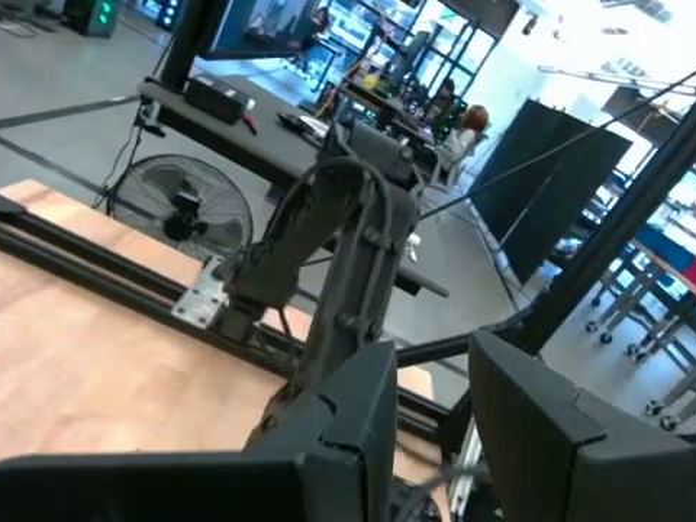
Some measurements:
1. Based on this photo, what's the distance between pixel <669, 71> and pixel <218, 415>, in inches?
206.9 inches
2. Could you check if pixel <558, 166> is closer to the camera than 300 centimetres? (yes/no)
No
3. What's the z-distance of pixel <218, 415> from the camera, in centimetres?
56.7 centimetres
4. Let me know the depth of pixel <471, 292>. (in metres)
3.972 metres
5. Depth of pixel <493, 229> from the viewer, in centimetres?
522.5 centimetres
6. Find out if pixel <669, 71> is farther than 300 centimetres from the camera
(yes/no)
Yes
